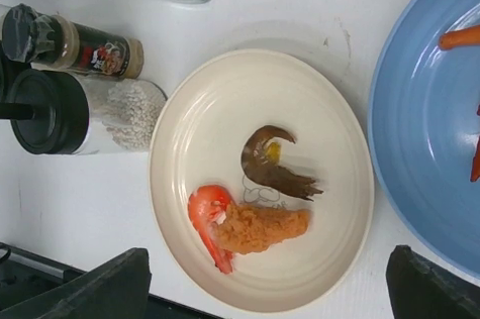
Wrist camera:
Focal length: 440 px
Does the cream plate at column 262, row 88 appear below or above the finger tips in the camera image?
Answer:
above
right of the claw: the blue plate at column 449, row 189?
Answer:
yes
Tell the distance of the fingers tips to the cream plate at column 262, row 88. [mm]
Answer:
around 209 millimetres
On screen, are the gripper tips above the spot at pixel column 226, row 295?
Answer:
yes
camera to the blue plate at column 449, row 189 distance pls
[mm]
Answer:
around 274 millimetres
